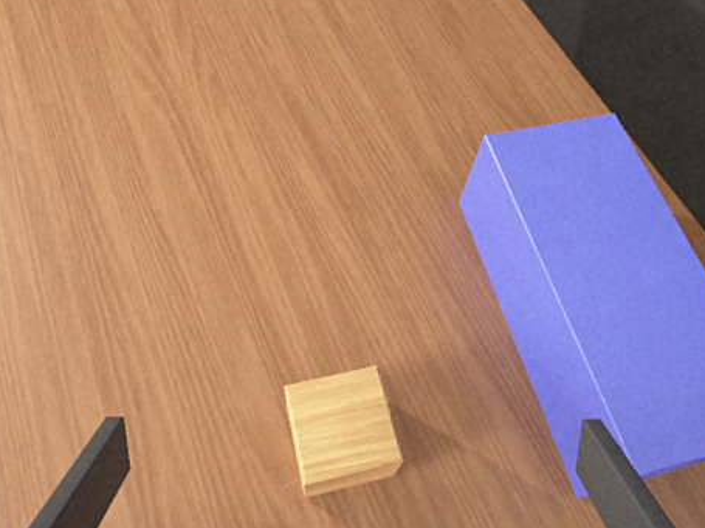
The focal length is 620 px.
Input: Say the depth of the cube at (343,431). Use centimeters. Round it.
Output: It's about 19 cm away.
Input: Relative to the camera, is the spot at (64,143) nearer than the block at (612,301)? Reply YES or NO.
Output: NO
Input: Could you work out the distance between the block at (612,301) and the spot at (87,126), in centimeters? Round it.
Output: Roughly 23 cm.
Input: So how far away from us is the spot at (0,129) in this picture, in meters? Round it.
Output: The depth is 0.28 m.
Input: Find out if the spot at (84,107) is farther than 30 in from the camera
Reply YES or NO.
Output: NO
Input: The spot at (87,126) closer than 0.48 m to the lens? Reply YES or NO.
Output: YES
